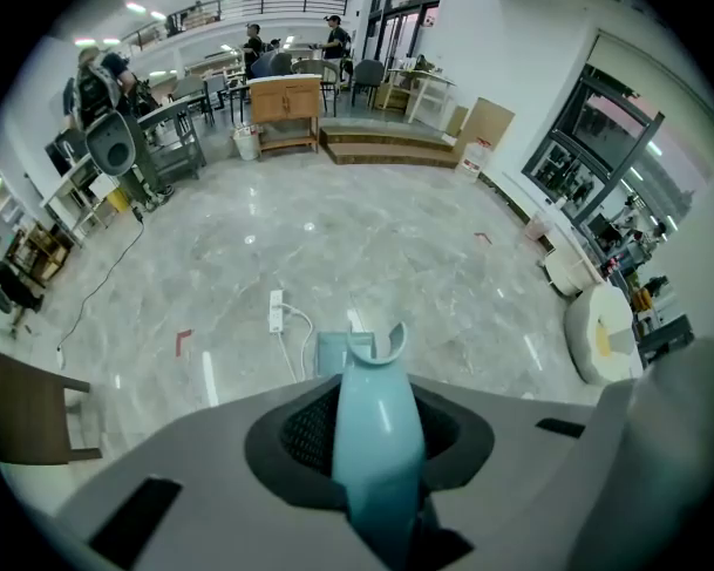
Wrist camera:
The point at 252,308 sits 73 cm from the camera.
Going straight from the white power strip at 278,311 to the point at 256,374 covers 28 cm.
In this image, the depth of the point at 473,156 is roughly 148 cm.
In the real scene, the point at 398,270 and the point at 470,205 are separated by 121 cm, point to point.
The depth of the point at 388,171 exceeds that of the point at 256,374 by 89 cm.
In this photo, of the point at 398,270 and the white power strip at 278,311, the one closer to the camera is the white power strip at 278,311.
